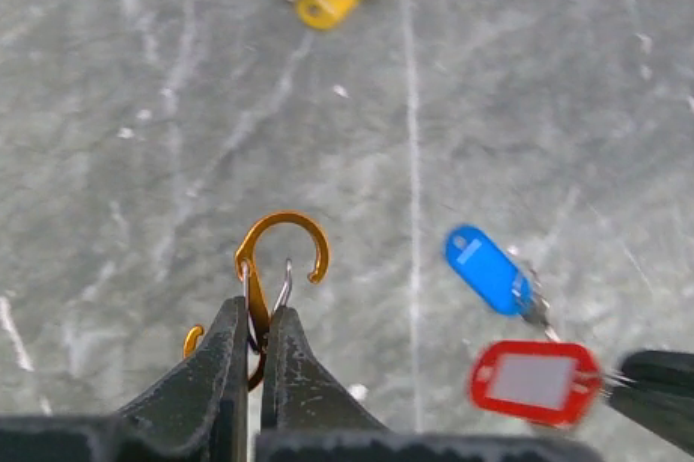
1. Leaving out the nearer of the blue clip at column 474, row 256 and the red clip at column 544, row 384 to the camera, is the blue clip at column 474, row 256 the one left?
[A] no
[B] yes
B
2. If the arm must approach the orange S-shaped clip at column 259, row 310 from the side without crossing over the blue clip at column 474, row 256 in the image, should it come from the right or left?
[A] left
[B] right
A
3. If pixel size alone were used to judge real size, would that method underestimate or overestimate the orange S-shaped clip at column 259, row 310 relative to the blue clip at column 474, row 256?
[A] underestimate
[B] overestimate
B
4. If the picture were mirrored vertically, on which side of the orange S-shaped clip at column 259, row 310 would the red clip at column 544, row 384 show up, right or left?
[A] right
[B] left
A
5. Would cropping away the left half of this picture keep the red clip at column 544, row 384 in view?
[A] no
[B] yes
B
